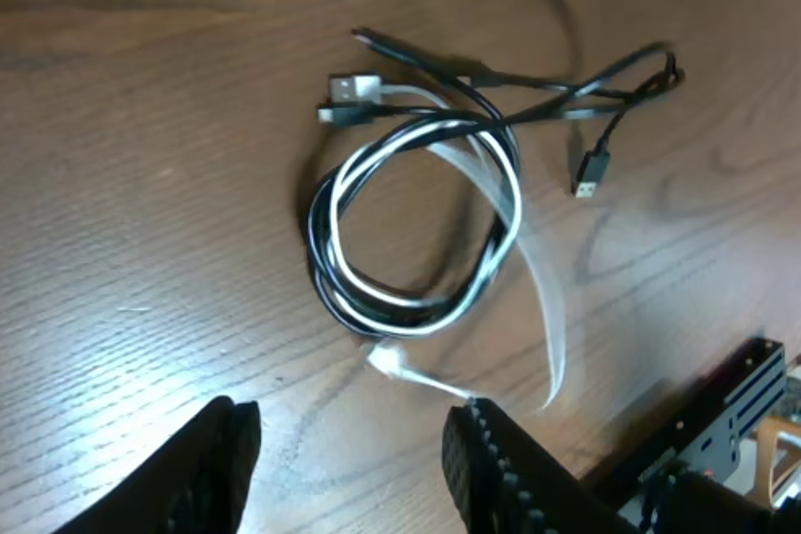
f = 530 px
**How far is the small plug at (596, 159) beyond where the jaws currently end, along the gripper axis?**
around 24.8 centimeters

**The small plug at (596, 159): left or right of the hand?**
right

